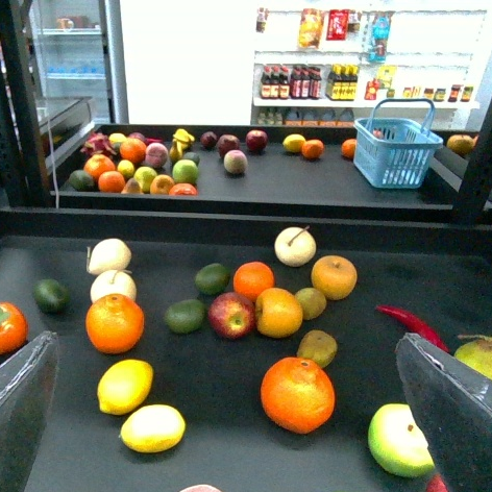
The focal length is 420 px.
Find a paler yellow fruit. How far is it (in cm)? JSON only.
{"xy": [152, 427], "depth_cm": 54.9}
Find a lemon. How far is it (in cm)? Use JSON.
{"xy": [125, 386], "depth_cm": 60.1}
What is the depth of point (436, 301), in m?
0.814
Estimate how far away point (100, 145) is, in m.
1.554
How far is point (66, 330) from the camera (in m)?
0.743
